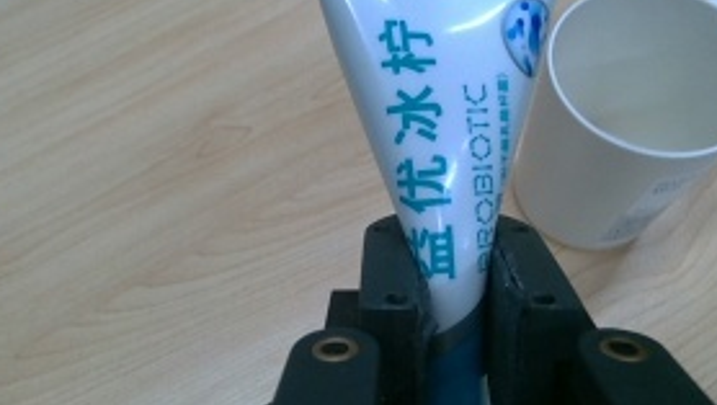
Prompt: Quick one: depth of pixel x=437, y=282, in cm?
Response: Approx. 8.9 centimeters

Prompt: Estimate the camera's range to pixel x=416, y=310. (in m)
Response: Approx. 0.077 meters

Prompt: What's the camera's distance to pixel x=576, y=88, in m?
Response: Approx. 0.252 meters

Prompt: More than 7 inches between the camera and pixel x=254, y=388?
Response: Yes

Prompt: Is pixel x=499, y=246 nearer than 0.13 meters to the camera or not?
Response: Yes

